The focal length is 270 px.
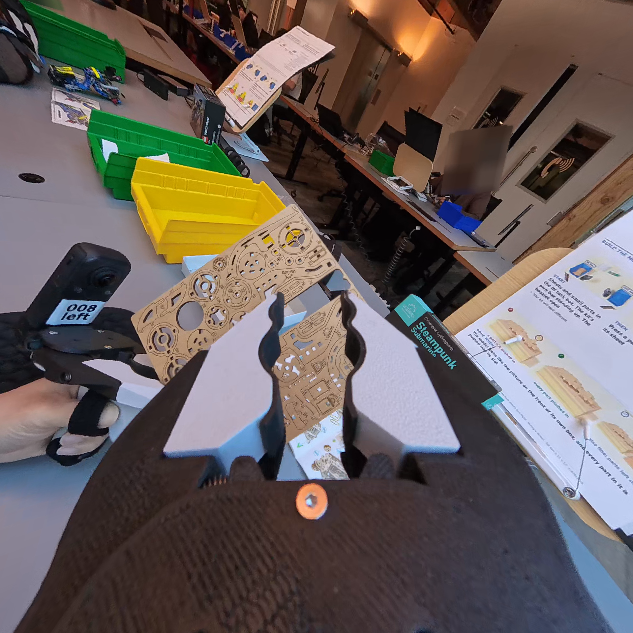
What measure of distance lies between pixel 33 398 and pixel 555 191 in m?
4.98

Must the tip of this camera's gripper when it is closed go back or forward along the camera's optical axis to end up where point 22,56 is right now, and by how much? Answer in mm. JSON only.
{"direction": "forward", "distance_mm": 549}

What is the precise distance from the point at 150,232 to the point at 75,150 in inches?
15.74

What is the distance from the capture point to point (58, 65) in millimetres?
932

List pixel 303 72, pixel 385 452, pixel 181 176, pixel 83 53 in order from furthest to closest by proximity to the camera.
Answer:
1. pixel 303 72
2. pixel 83 53
3. pixel 181 176
4. pixel 385 452

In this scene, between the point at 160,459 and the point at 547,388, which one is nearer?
the point at 160,459

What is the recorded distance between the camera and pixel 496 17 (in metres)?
3.71

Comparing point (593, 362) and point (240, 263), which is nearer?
point (240, 263)

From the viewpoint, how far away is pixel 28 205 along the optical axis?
1.513 feet

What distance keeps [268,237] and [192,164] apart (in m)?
0.73

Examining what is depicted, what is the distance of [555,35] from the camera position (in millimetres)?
3274

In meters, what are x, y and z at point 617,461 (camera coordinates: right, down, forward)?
(0.367, 0.177, 0.324)

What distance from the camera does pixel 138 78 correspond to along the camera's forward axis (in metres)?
1.19

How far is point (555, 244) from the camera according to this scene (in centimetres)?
208.8

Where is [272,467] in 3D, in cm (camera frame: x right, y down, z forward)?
(-4.9, 16.7, 29.3)

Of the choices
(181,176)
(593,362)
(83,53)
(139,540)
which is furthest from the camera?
(83,53)

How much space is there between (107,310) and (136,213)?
29.6 centimetres

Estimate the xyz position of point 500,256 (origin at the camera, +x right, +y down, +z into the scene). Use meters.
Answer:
(1.387, -0.454, 2.004)

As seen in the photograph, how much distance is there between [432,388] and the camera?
78mm

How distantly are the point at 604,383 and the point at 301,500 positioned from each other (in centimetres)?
47.2

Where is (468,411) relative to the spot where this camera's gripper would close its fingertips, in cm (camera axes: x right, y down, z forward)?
(4.3, 3.9, -8.1)

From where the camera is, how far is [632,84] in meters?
2.89

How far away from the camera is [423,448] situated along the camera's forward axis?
0.207 feet

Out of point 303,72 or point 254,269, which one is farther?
point 303,72

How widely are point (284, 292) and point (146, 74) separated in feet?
5.05

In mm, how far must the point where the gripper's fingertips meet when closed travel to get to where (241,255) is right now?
114

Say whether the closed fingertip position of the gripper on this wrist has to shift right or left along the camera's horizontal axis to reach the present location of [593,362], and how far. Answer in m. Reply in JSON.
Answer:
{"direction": "right", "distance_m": 0.364}
